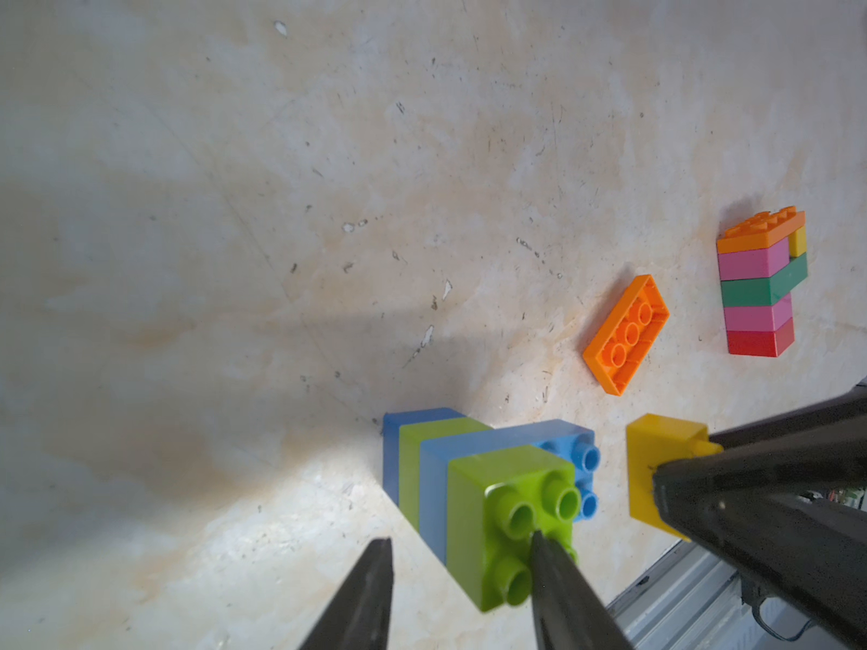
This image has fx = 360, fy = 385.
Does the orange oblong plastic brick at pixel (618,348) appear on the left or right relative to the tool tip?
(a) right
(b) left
a
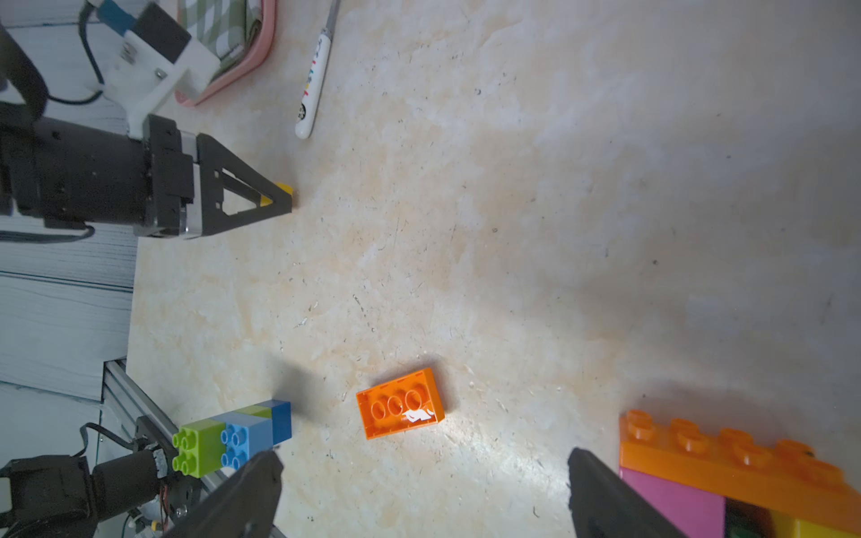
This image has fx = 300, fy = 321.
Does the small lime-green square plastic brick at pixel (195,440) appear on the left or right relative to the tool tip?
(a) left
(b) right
a
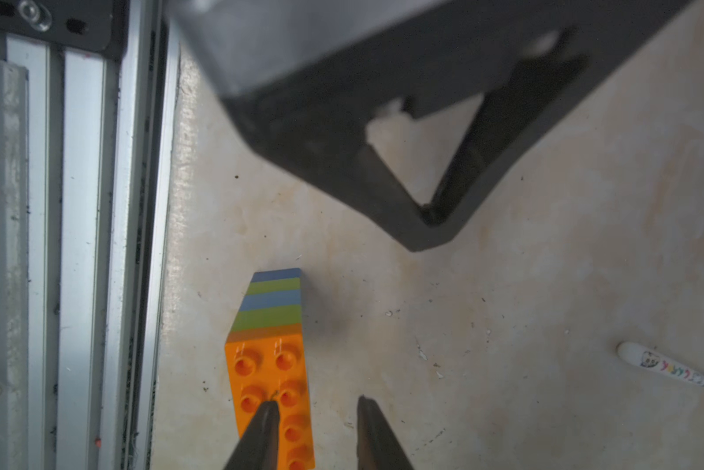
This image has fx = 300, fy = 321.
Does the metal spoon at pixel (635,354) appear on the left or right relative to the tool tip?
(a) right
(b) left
a
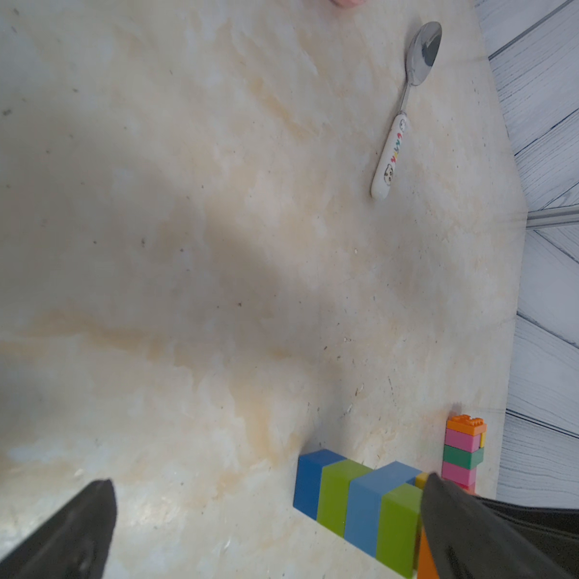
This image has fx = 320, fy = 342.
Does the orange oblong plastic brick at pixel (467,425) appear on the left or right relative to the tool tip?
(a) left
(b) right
b
